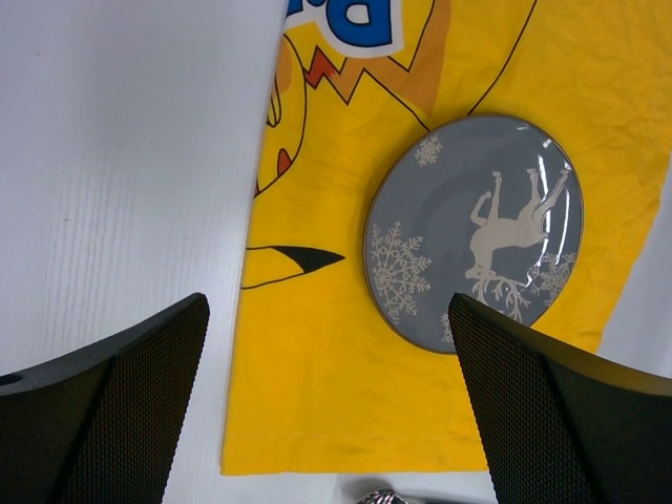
What is the current distance between the fingertips and the yellow cloth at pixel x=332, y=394?
Options: 141 mm | 255 mm
255 mm
How far ahead, along the approach direction, is the plate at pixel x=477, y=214 from the gripper fingers?
Options: 176 mm | 529 mm | 305 mm
176 mm
Relative to where the hand is now, is the plate left or right?
Options: left | right
right
